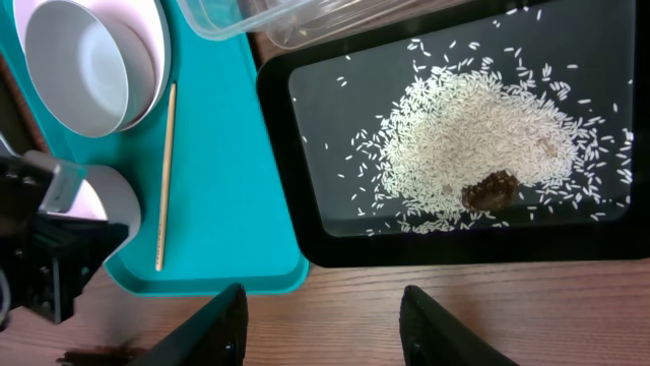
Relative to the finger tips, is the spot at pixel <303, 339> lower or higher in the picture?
lower
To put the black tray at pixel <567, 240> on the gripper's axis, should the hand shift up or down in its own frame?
down
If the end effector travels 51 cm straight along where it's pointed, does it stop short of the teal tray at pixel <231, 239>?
no
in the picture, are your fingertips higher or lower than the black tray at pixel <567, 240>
lower
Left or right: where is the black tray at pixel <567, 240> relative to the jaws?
right
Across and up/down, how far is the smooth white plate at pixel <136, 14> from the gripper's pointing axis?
17.8 cm to the left and 8.6 cm up
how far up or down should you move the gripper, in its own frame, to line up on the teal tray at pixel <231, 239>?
14.3 cm down
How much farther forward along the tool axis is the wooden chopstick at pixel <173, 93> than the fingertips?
26.3 cm
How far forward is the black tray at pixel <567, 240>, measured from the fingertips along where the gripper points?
14.3 cm
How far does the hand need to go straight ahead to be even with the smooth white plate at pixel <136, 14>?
27.4 cm
